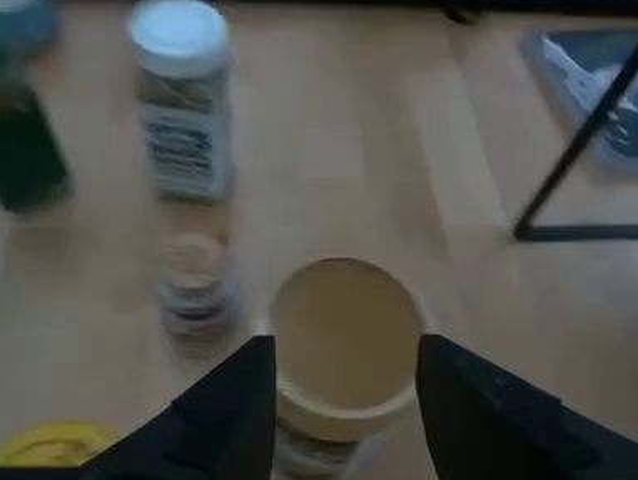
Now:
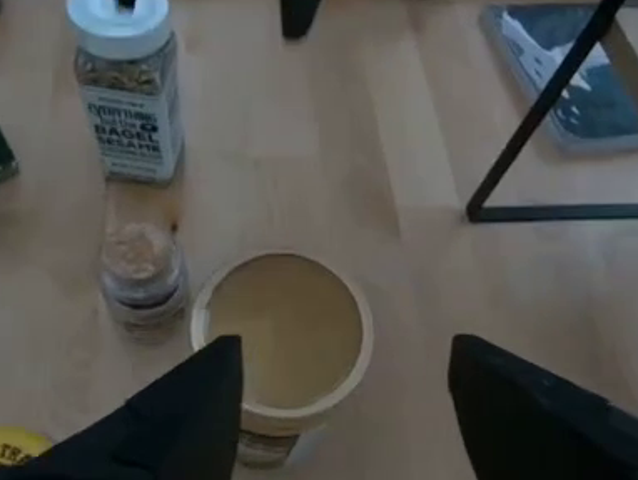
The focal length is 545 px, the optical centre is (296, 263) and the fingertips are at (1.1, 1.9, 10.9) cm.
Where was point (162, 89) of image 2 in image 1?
[218, 108]
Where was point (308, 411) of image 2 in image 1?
[371, 412]
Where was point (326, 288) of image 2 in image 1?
[386, 293]
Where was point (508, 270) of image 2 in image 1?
[557, 288]
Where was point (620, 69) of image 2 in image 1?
out of view
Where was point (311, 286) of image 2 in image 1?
[370, 291]
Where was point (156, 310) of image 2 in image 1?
[208, 321]
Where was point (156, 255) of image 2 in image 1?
[210, 265]
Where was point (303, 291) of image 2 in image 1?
[362, 296]
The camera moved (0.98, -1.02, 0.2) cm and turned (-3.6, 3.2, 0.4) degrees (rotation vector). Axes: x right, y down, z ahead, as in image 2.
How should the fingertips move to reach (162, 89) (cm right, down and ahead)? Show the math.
Match in image 1: (218, 108)
Lens distortion: small
With the camera's turn undone = (218, 108) rotated by (3.6, -3.2, -0.4) degrees = (183, 69)
Shift in x = 183 - 162 = 21 px
Pixels from centre = 183 - 296 = -113 px
Depth = (focal length * move right - pixels from centre * move ahead) / shift = (545 * 0.98 - (-113) * 0.2) / 21 = (534.1 - (-22.6)) / 21 = 556.7 / 21 = 26.5 cm
Right of the camera = (x - centre x) * depth / focal length = (162 - 296) * 26.5 / 545 = -6.5 cm
Down from the camera = (y - centre y) * depth / focal length = (89 - 263) * 26.5 / 545 = -8.5 cm
Offset = (right, down, depth) - fingertips = (-6.5, -8.5, 26.5) - (1.1, 1.9, 10.9) = (-7.6, -10.4, 15.6) cm
Would the fingertips close on that exact spot? no
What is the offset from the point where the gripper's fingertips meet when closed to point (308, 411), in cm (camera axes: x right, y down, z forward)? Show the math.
Match in image 1: (371, 412)
Lens distortion: small
With the camera's turn undone = (371, 412) rotated by (3.6, -3.2, -0.4) degrees = (340, 375)
Shift in y = 375 - 411 = -36 px
Pixels from centre = 375 - 263 = 112 px
Depth = (focal length * move down - pixels from centre * move ahead) / shift = (545 * (-1.02) - 112 * 0.2) / (-36) = (-555.9 - 22.4) / (-36) = -578.3 / (-36) = 16.1 cm
Right of the camera = (x - centre x) * depth / focal length = (308 - 296) * 16.1 / 545 = 0.4 cm
Down from the camera = (y - centre y) * depth / focal length = (411 - 263) * 16.1 / 545 = 4.4 cm
Offset = (right, down, depth) - fingertips = (0.4, 4.4, 16.1) - (1.1, 1.9, 10.9) = (-0.7, 2.5, 5.2) cm
Would the fingertips close on that exact spot? no
